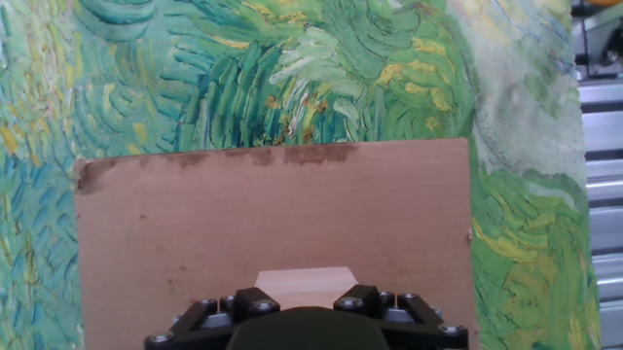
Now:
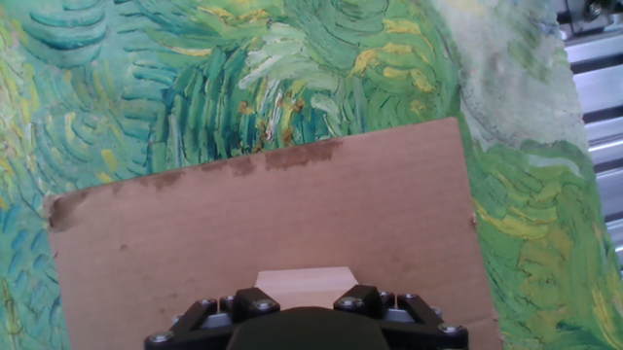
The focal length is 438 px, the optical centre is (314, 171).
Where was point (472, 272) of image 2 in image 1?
[461, 285]
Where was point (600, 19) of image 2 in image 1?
[615, 66]
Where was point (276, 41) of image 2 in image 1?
[310, 44]
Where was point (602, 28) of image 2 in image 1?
[615, 74]
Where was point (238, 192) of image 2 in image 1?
[255, 179]
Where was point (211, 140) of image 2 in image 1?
[237, 128]
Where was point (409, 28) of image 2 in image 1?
[435, 49]
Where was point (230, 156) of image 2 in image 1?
[251, 145]
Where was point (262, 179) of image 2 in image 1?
[279, 171]
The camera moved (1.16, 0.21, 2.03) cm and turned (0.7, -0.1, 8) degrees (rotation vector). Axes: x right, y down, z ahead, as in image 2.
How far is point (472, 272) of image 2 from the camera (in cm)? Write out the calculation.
In image 1: (461, 285)
Lens distortion: small
Corrected for the turn = (461, 285) rotated by (-0.7, 0.1, -8) degrees = (477, 269)
Shift in x = 477 − 472 = 5 px, too small to triangulate
Depth ≈ 31.8 cm
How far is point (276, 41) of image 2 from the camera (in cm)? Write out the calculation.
In image 1: (310, 44)
Lens distortion: small
Corrected for the turn = (310, 44) rotated by (-0.7, 0.1, -8) degrees = (294, 52)
Shift in x = 294 − 276 = 18 px
Pixels from centre = 294 − 314 = -20 px
Depth = (focal length × move right − pixels from centre × move ahead) / shift = (438 × 1.16 − (-20) × 2.03) / 18 = (508.08 − (-40.6)) / 18 = 548.68 / 18 = 30.5 cm
